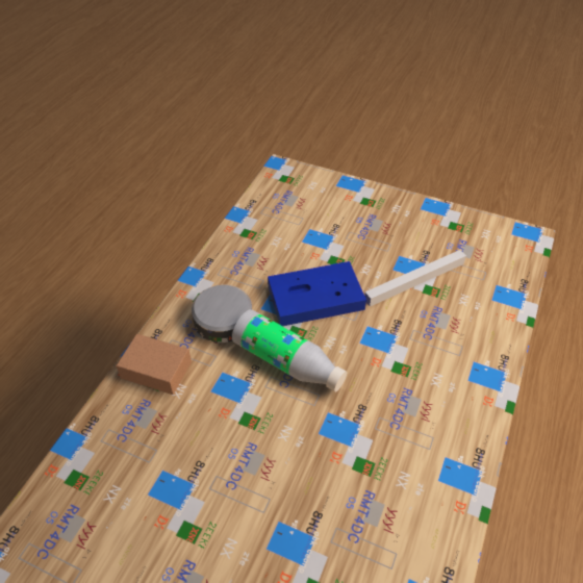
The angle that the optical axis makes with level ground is 49 deg.
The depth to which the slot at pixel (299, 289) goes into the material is 0.9cm.
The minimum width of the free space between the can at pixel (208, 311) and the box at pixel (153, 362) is 3.9cm.
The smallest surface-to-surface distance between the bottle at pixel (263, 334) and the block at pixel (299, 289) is 1.8cm.
